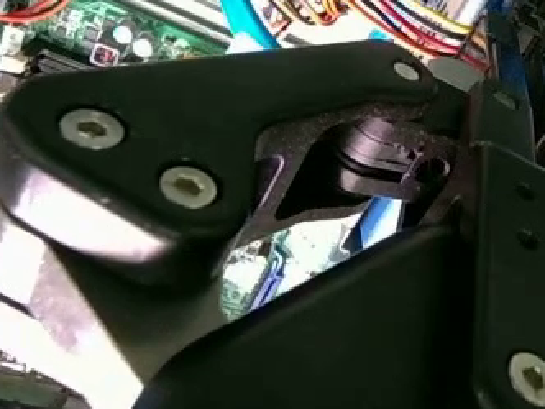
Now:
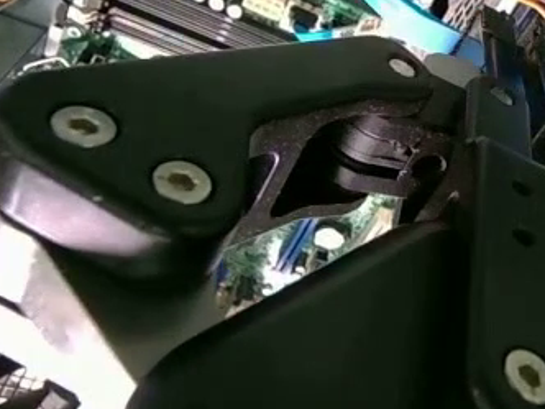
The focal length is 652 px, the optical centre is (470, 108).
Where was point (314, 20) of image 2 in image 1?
hidden
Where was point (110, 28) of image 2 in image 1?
hidden
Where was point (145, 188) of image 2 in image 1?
on the gripper
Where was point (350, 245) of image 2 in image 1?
hidden
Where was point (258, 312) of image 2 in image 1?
on the gripper
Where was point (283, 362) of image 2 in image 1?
on the gripper
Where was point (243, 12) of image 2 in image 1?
hidden
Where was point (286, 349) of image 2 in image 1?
on the gripper
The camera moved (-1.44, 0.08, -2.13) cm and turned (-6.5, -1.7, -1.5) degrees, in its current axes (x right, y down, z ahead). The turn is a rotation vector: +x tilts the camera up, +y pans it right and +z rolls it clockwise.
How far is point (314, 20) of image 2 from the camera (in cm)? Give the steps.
Same point in image 1: hidden, so can't triangulate
Depth by eye ≈ 32.8 cm
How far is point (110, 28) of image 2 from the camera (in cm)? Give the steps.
Same point in image 1: hidden, so can't triangulate
Depth by eye ≈ 32.5 cm
